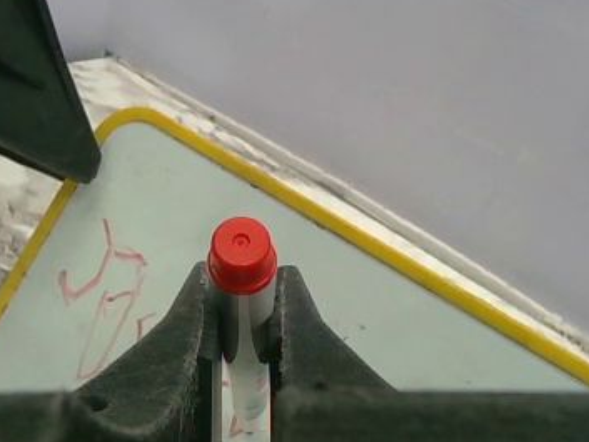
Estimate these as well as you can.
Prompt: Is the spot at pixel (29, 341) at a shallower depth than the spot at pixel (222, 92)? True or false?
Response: True

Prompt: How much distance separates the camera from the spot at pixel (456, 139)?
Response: 63.3 cm

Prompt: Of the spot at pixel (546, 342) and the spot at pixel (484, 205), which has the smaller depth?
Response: The spot at pixel (546, 342)

